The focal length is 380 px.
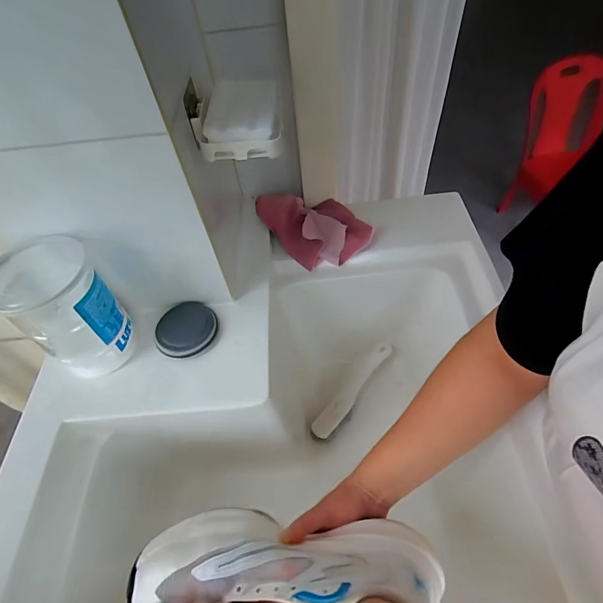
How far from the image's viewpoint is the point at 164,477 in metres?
0.530

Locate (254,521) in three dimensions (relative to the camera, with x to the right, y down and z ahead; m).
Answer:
(-0.047, 0.220, 0.383)

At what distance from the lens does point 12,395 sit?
1.067 meters

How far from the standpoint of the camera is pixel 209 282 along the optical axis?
513mm

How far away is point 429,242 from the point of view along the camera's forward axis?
607 mm

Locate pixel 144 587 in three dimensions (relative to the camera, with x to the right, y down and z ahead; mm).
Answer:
(-140, 255, 341)

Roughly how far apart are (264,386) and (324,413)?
0.757 feet

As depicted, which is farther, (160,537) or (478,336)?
(478,336)

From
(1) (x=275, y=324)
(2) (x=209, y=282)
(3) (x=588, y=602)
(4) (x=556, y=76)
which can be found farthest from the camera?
(4) (x=556, y=76)

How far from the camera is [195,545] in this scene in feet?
1.161

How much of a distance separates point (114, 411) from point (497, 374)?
1.405ft

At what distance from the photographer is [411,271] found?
0.588m

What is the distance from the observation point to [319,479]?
60.8 cm

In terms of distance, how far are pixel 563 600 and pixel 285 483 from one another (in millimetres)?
366

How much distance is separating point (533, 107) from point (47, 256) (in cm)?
187.5

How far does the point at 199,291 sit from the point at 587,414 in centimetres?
42.9

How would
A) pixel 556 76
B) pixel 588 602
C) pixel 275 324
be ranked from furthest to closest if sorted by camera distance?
pixel 556 76, pixel 275 324, pixel 588 602

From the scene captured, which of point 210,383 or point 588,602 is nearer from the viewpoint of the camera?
point 588,602

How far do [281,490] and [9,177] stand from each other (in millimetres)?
529

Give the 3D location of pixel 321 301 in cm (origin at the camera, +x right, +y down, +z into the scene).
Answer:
(3.2, 0.0, 61.8)

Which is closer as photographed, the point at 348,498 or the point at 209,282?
the point at 348,498

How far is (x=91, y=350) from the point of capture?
17.62 inches

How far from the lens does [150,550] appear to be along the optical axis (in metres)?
0.353
